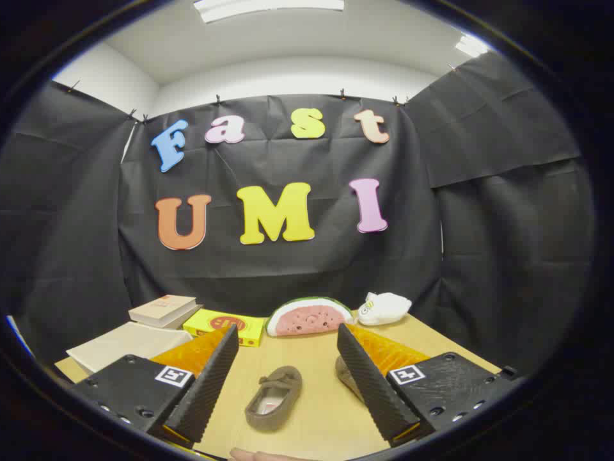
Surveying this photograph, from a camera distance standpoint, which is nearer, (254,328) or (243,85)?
(254,328)

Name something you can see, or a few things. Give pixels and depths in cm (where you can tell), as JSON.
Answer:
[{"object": "wooden bench", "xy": [320, 416]}, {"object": "yellow box", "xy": [220, 321], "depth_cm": 62.8}, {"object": "watermelon-slice toy", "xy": [307, 317], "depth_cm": 62.2}, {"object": "white plush", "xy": [384, 307], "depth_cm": 63.7}]

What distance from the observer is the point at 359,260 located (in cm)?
98.6

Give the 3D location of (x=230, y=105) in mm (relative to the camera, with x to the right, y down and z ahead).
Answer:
(-465, -913, 1008)

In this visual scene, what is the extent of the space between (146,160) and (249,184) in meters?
0.787

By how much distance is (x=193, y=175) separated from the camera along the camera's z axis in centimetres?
97.9

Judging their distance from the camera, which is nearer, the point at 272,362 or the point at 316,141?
the point at 272,362

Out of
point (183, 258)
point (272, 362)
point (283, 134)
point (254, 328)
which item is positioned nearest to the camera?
point (272, 362)

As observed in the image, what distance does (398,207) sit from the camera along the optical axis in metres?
1.018

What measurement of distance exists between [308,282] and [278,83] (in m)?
1.471

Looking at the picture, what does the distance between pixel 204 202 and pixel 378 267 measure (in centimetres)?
97.2

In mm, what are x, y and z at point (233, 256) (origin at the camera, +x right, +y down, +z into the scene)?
(-355, 143, 944)

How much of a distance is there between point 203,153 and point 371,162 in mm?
940

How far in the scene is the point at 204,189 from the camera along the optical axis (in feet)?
3.202

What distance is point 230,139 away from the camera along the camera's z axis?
0.997 m

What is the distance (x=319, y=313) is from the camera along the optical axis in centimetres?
63.0

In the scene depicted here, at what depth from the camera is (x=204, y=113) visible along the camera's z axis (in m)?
0.997

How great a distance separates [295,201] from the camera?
0.990m
